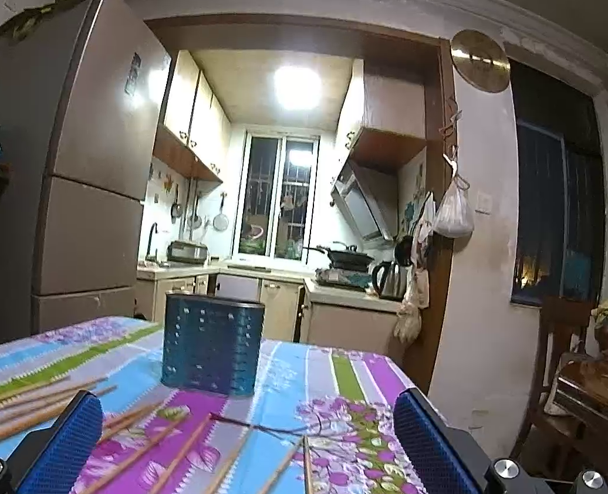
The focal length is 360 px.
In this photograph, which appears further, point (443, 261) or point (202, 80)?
point (202, 80)

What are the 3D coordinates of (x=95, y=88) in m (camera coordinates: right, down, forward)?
(-0.634, -0.533, 0.940)

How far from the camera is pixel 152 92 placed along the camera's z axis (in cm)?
130.3

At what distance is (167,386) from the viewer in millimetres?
482

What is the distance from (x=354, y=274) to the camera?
233.4 cm

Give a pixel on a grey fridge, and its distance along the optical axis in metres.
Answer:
(83, 180), 0.955 metres

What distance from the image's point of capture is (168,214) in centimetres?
319.4

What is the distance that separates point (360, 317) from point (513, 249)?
836 mm

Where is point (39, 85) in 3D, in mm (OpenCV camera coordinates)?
(-816, -562, 856)

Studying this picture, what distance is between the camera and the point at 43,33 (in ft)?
2.872

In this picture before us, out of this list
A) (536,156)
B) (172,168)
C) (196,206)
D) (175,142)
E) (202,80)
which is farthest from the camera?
(196,206)

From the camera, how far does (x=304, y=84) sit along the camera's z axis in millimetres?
2716

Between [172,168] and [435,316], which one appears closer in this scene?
[435,316]

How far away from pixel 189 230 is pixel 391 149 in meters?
2.313

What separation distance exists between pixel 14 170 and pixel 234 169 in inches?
115.02

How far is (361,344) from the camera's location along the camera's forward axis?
1751 mm

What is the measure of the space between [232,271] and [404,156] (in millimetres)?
1850

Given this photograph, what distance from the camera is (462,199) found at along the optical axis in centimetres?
145.7

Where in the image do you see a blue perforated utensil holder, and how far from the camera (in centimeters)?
(212, 343), 49.1 centimeters
